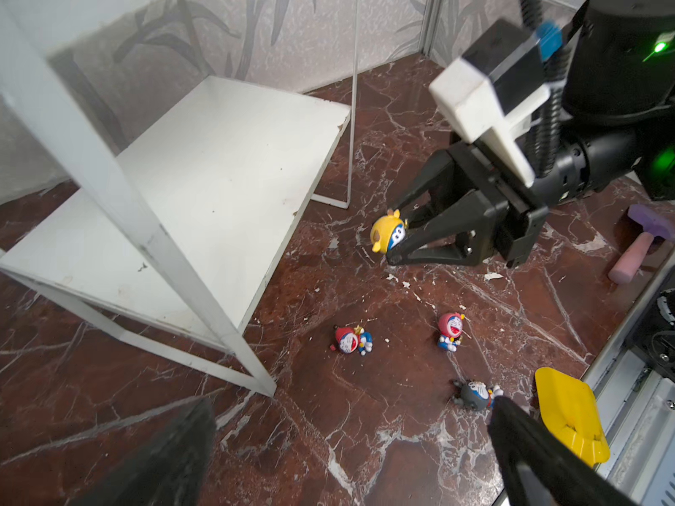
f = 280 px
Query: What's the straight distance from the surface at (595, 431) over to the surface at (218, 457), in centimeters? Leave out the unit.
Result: 39.4
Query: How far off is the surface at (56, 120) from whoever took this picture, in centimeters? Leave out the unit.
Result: 7.1
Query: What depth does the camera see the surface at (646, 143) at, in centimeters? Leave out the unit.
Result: 19.6
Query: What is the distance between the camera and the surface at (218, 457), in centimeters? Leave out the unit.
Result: 30.0
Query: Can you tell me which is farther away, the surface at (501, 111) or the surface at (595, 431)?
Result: surface at (595, 431)
